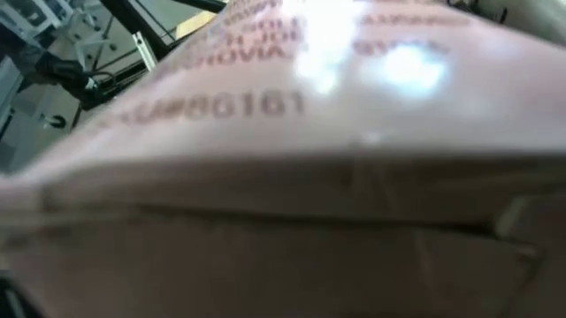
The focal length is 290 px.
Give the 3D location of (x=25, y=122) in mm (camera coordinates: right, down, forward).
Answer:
(-2100, -321, 2335)

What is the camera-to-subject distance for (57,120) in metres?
2.528

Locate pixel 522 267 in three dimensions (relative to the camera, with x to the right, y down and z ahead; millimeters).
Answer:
(39, 17, 46)

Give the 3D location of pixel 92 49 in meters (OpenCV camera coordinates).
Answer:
(-2.028, -1.213, 3.061)

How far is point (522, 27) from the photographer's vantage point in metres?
0.218

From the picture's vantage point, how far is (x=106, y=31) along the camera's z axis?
3.222 m

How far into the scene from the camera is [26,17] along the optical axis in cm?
246.6

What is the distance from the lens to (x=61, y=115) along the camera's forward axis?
8.401ft

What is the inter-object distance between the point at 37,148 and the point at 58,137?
21.7cm

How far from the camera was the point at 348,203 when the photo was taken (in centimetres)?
5.1

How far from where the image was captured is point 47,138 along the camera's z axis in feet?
8.012

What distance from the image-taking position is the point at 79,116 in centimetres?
255.0

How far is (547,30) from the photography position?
0.662 ft
